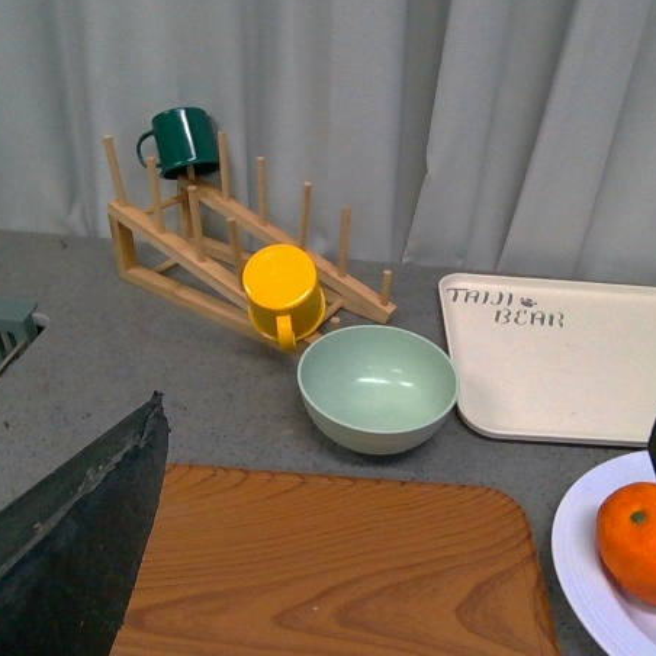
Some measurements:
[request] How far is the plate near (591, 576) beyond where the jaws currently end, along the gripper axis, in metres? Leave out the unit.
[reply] 0.164
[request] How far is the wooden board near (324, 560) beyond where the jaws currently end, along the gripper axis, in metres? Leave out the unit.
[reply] 0.178
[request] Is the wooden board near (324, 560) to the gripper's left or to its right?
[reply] left
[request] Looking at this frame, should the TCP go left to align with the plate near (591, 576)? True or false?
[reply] False.
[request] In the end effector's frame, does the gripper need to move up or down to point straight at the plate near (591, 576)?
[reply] down
